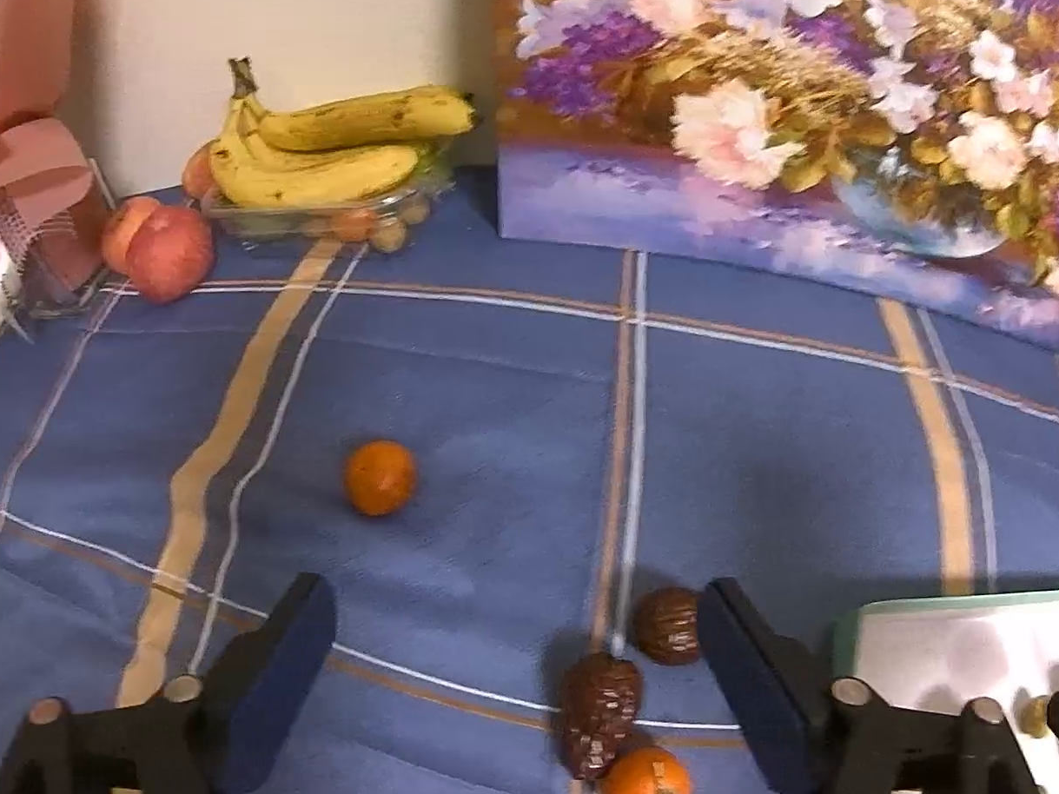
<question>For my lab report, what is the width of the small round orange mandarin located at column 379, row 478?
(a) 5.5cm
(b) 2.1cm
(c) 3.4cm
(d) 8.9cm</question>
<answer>(c) 3.4cm</answer>
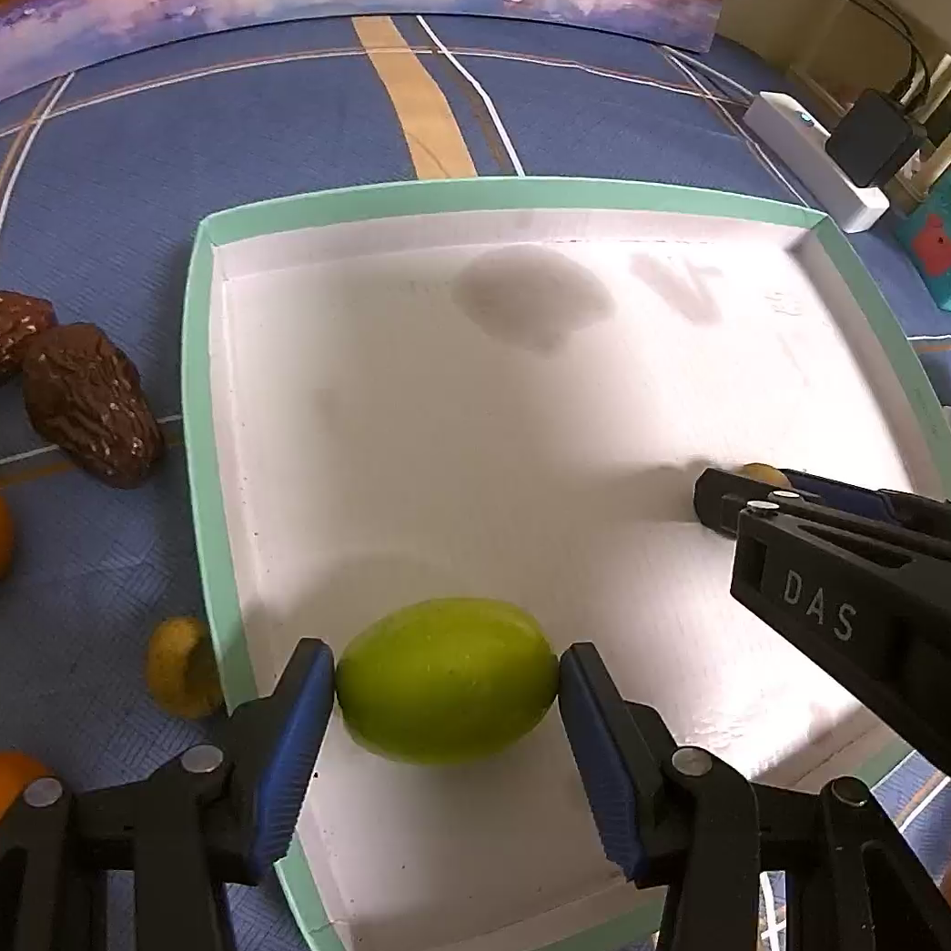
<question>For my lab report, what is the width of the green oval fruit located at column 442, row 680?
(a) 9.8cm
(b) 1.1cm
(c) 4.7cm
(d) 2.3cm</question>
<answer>(c) 4.7cm</answer>
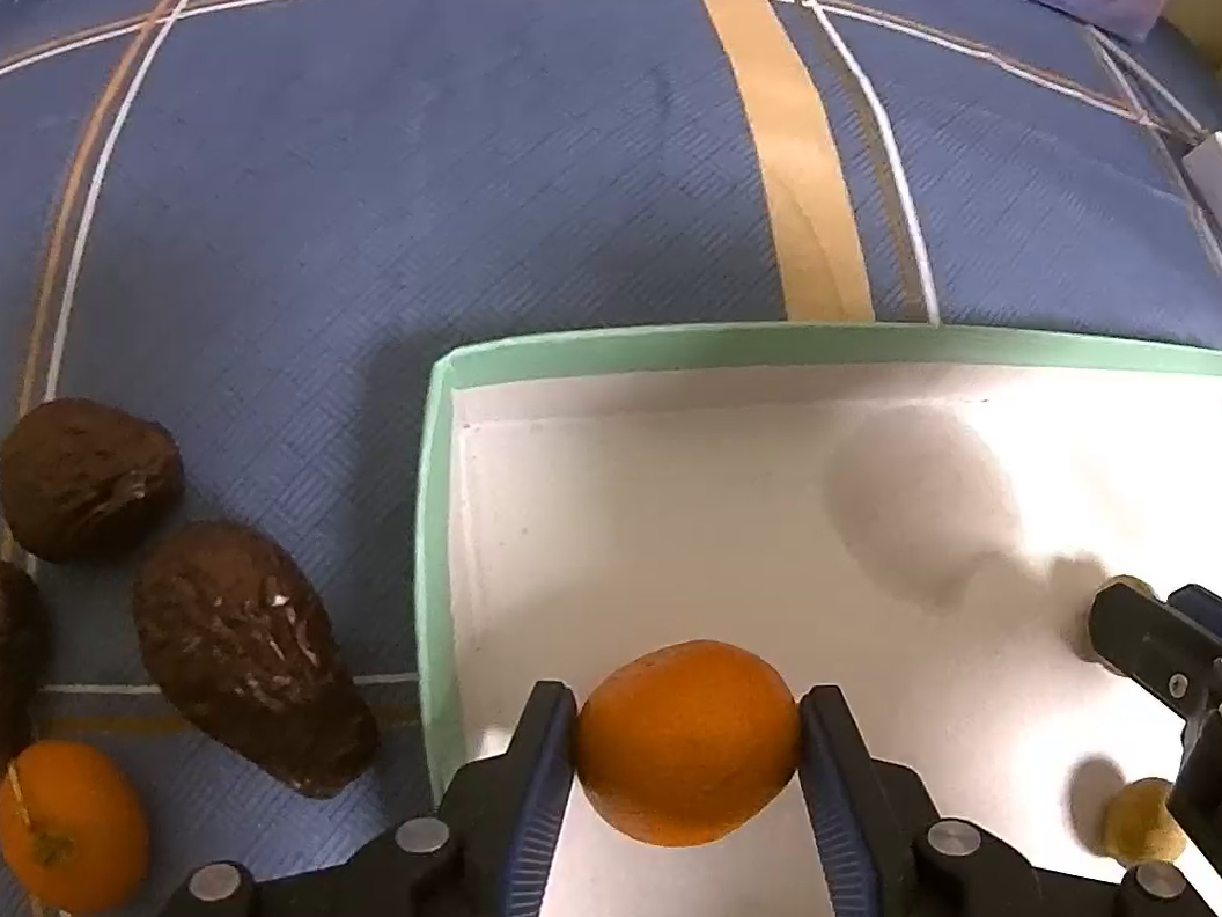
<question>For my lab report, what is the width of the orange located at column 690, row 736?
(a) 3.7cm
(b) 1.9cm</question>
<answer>(a) 3.7cm</answer>
